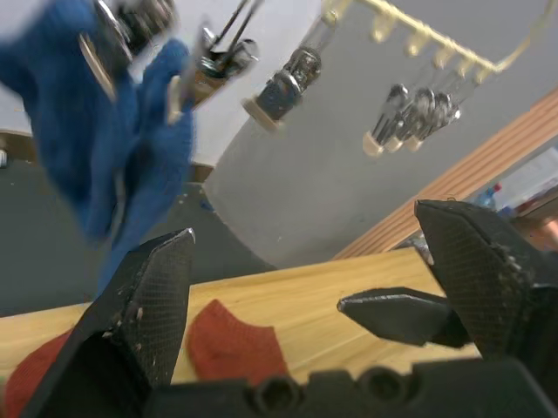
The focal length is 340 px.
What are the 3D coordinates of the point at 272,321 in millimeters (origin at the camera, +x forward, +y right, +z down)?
(359, -7, 121)

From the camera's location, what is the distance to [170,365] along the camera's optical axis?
0.254 feet

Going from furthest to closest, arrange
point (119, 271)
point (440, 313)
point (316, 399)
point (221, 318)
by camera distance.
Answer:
point (221, 318) → point (440, 313) → point (119, 271) → point (316, 399)

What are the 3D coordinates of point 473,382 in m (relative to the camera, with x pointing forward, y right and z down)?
(0.051, 0.029, 0.027)

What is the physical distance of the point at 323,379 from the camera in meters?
0.06

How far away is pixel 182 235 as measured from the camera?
10.0 centimetres

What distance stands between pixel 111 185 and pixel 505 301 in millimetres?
265

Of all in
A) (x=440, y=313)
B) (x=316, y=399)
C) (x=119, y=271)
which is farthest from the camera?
(x=440, y=313)

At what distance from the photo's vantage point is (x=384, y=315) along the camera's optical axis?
180 millimetres

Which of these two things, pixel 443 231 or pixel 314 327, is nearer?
pixel 443 231

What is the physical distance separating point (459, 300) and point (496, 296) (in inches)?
0.62

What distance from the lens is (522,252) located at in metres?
0.07

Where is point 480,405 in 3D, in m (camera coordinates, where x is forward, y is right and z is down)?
(0.048, 0.028, 0.028)

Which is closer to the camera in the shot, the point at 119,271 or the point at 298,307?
the point at 119,271

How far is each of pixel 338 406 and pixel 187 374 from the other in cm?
26.8

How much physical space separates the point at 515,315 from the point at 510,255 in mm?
11

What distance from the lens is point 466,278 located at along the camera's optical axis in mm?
79

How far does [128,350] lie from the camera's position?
6.2 centimetres

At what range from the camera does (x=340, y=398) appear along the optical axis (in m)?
0.05

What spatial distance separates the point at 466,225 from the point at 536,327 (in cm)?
2.5

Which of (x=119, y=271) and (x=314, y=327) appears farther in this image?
(x=314, y=327)

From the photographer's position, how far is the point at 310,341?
0.37m

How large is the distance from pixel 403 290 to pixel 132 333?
0.15 metres
